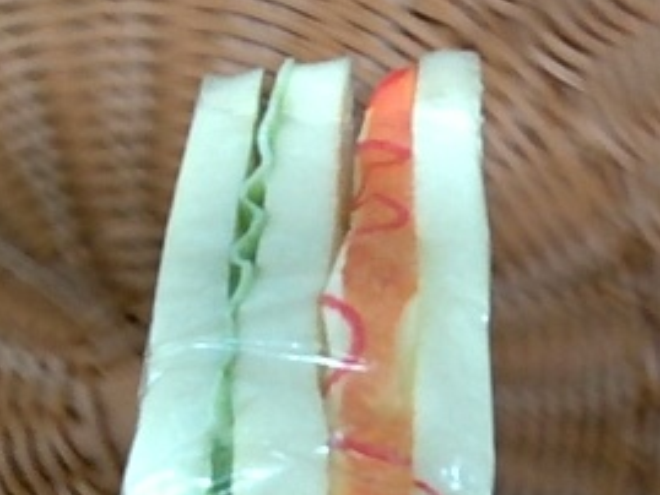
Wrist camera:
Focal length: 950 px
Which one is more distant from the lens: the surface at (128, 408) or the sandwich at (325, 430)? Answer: The surface at (128, 408).
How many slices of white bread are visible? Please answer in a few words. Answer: Three slices
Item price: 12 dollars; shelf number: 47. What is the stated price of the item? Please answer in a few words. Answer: 12 dollars
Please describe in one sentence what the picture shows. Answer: The picture shows a wrapped sandwich with white bread, a green leafy layer and an orange-red filling, set against a brown woven wicker surface.
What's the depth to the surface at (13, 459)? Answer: 218 mm.
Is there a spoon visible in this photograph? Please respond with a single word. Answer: No
